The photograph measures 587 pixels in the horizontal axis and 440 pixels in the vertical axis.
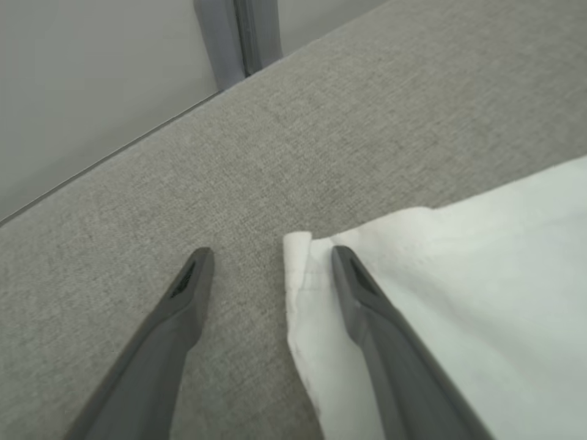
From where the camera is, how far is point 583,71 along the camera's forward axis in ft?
0.43

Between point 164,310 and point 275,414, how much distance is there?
0.145ft

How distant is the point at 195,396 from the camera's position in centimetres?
8.3

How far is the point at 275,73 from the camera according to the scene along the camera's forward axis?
0.475ft

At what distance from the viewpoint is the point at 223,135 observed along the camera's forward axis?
0.13 metres

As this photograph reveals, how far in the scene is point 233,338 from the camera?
0.293 ft

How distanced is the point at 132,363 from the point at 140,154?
9.3 cm

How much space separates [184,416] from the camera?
0.265ft

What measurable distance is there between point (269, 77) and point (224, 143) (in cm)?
4.3

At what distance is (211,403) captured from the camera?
0.274 ft

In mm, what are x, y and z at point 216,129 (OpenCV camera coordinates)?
(-33, -39, 128)

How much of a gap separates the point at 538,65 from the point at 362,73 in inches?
3.07

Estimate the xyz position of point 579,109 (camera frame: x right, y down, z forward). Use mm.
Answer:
(116, -45, 122)

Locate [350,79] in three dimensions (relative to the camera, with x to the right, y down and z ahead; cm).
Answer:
(2.6, -6.4, 13.9)

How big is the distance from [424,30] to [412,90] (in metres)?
0.04

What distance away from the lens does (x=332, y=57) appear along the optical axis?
0.482 feet

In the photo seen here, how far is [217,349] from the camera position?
0.289 ft
